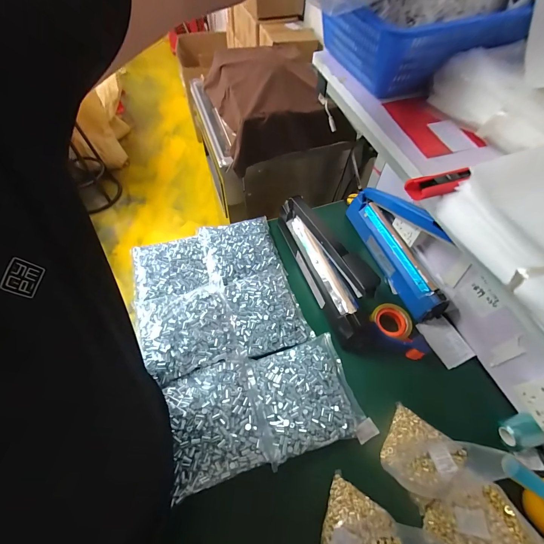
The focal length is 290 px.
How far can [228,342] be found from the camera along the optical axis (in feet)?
2.146

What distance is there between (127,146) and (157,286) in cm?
186.0

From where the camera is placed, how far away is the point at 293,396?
616mm

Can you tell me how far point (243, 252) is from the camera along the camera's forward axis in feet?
2.650

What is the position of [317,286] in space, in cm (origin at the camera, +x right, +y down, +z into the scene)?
(11.8, 3.7, 73.7)

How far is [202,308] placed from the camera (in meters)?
0.683

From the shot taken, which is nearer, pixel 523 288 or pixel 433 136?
pixel 523 288

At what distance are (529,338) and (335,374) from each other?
0.383m

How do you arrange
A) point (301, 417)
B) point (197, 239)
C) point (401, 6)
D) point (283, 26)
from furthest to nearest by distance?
point (283, 26), point (197, 239), point (301, 417), point (401, 6)

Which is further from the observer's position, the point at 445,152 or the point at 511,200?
the point at 445,152

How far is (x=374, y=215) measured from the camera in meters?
0.812

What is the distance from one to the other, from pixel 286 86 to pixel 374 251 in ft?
1.759

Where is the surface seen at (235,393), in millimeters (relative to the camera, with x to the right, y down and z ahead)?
(-76, 250, 591)

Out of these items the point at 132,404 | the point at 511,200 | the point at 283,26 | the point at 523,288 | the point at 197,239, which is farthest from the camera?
the point at 283,26

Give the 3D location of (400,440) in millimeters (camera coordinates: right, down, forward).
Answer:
(246, 321, 547)

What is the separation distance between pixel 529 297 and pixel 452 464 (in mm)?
394

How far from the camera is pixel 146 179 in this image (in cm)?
200.1

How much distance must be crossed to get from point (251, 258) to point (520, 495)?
725 millimetres

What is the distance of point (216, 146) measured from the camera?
3.066ft

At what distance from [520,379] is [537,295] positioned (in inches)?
18.19

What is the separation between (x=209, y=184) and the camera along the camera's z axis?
1960 mm

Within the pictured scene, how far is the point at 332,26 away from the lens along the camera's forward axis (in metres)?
0.454

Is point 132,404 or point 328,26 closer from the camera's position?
point 132,404
